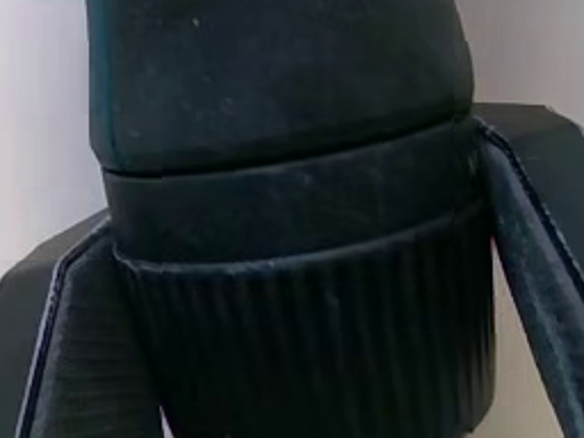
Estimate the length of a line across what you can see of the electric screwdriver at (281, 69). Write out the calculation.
Actual size ~ 3.3 cm
Opposite edges: (92, 98), (464, 42)
Size in pixels = sqrt((464 - 92)**2 + (98 - 42)**2) = 376 px
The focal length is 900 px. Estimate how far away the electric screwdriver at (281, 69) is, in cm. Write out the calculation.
Distance = focal length * actual size / size in pixels = 900 * 3.3 / 376 = 7.9 cm
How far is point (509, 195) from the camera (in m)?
0.076
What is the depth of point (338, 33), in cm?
7.3
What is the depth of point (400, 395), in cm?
8.0
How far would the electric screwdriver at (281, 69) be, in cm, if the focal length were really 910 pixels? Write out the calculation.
Distance = focal length * actual size / size in pixels = 910 * 3.3 / 376 = 8.0 cm
